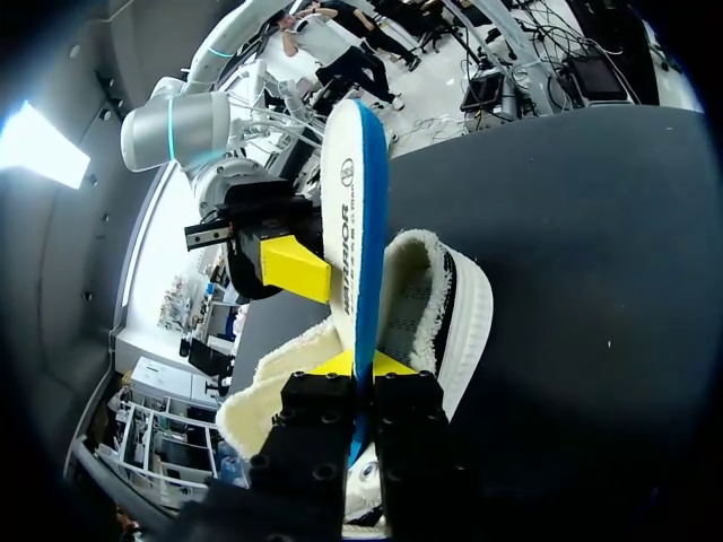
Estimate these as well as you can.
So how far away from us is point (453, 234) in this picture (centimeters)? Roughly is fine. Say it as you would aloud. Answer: seventeen centimetres
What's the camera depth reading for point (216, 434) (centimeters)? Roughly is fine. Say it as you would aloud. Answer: two hundred twenty-two centimetres
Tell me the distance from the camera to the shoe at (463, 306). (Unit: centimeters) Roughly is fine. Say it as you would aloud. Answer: twelve centimetres
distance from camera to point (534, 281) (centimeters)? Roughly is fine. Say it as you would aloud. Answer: eleven centimetres
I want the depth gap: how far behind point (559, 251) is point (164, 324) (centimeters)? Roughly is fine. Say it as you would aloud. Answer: three hundred six centimetres
